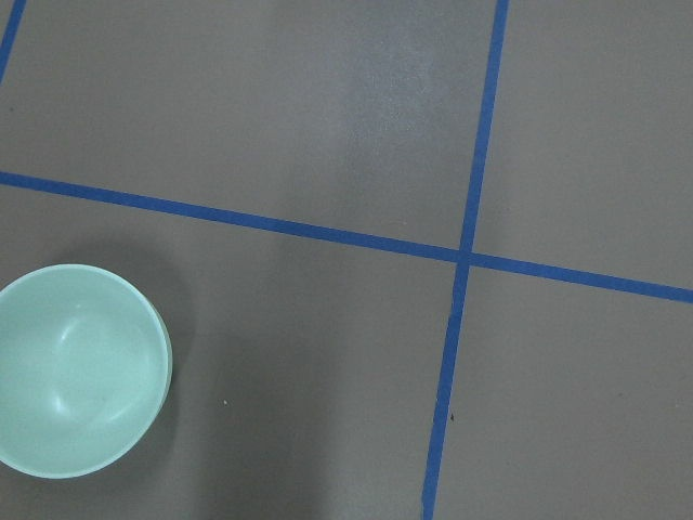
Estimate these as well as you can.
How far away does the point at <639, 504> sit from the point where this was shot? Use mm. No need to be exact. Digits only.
360
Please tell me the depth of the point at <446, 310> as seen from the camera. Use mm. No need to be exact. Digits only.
380
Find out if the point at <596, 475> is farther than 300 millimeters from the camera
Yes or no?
yes
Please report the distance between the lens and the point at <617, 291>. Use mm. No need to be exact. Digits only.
381
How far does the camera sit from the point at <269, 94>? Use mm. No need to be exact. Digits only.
404
